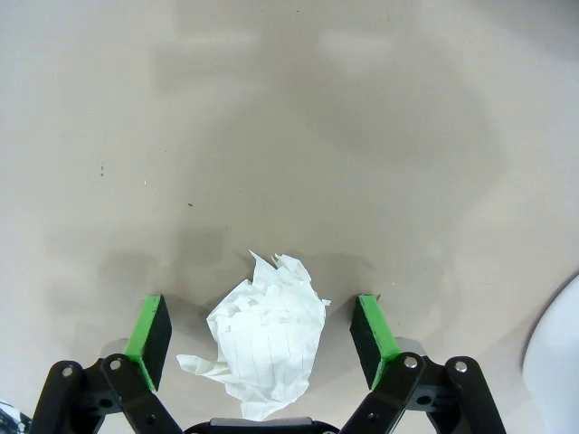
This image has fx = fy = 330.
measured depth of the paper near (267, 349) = 12.5 centimetres
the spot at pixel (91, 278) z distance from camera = 13.4 centimetres
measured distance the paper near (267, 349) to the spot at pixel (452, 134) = 10.7 centimetres
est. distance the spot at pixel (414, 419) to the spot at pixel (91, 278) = 23.2 centimetres
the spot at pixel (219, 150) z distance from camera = 10.6 centimetres
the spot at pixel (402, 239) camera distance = 12.4 centimetres
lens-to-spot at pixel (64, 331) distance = 15.6 centimetres
